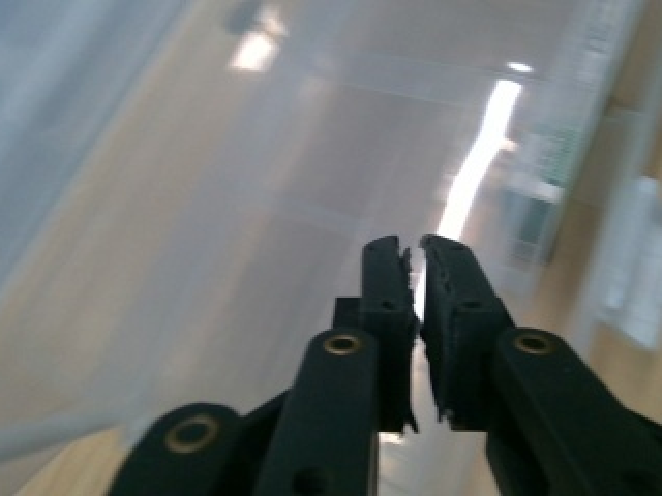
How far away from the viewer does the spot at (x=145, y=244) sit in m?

0.413

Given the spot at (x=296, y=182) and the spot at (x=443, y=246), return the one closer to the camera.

spot at (x=443, y=246)

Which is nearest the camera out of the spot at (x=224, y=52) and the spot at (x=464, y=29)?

spot at (x=464, y=29)

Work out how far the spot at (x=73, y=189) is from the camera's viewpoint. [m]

0.473

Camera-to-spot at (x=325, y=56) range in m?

0.423

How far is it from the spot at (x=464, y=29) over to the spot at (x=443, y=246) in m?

0.340

